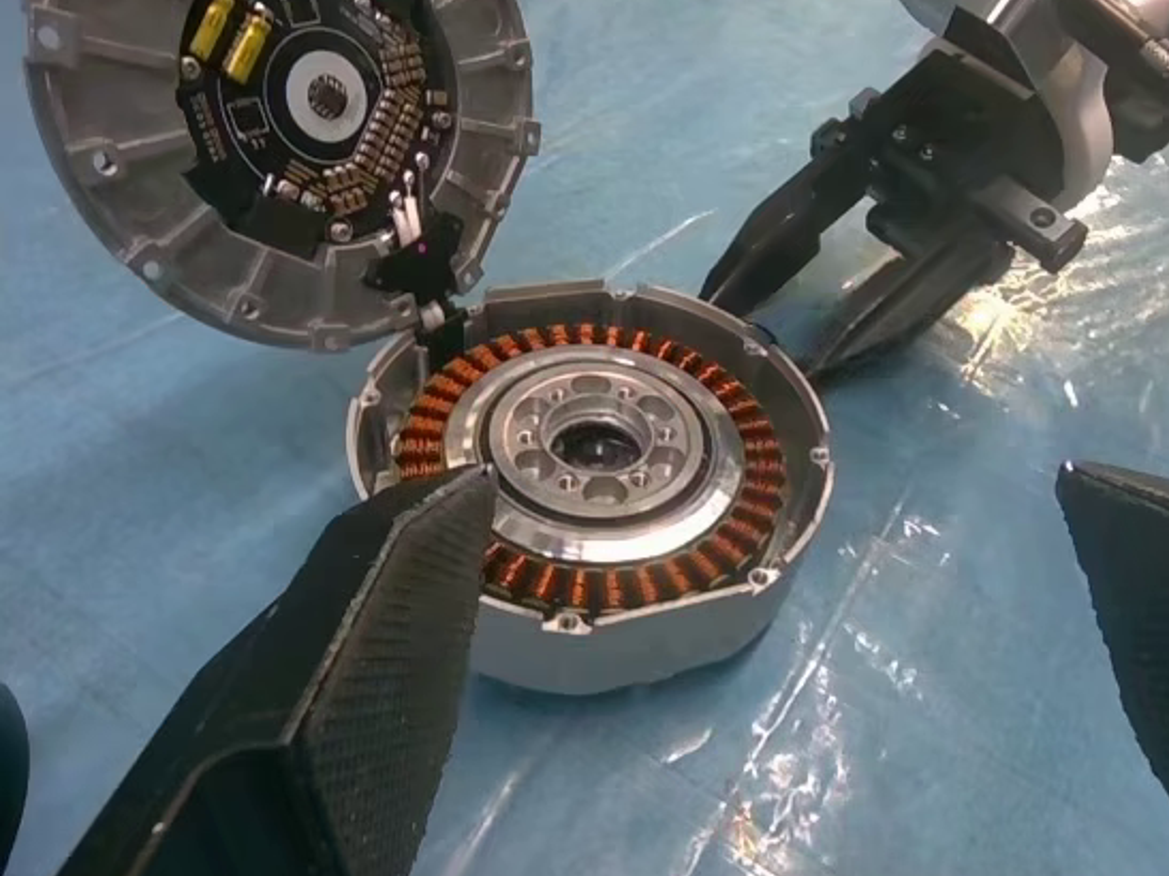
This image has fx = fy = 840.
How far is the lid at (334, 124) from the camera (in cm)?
15.3
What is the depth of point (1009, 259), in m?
0.23
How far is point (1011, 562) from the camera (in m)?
0.20
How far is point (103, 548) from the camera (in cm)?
16.0
